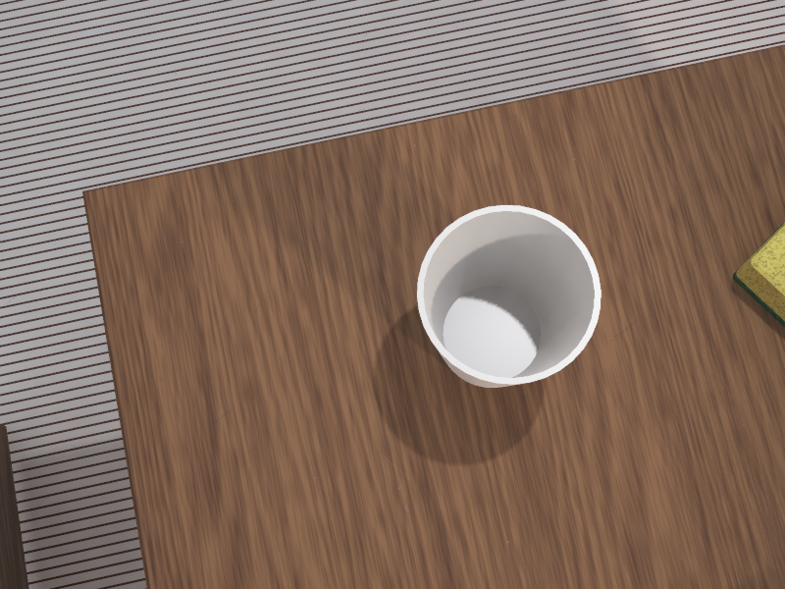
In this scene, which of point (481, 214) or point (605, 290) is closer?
point (481, 214)

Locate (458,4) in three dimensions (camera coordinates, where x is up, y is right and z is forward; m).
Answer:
(0.397, 0.091, 1.510)

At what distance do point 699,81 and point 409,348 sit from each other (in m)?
0.236

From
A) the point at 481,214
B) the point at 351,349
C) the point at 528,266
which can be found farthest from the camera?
the point at 351,349

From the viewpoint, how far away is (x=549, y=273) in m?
0.573

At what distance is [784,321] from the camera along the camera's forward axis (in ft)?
2.031

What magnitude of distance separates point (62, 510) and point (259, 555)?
0.845 metres

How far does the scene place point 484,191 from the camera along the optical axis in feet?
2.111

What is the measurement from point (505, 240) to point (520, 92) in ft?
3.136

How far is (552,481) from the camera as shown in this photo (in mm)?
606

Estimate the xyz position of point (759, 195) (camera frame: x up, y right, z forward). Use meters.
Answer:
(0.057, 0.214, 0.641)

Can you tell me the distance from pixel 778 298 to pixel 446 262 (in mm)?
189

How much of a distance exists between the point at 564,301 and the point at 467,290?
71 millimetres

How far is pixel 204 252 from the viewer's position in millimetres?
637

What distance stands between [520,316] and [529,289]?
2.1 centimetres

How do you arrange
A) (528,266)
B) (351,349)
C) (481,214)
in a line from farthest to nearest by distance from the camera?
(351,349) → (528,266) → (481,214)

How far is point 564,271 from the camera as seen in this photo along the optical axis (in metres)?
0.556

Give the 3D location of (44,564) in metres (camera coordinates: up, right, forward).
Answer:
(-0.331, -0.426, 1.350)

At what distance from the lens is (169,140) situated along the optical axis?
1.470m

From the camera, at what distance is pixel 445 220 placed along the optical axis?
64.0 centimetres

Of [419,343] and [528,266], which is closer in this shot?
[528,266]

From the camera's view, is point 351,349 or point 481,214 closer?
point 481,214

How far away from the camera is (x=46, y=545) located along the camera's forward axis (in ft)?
4.445
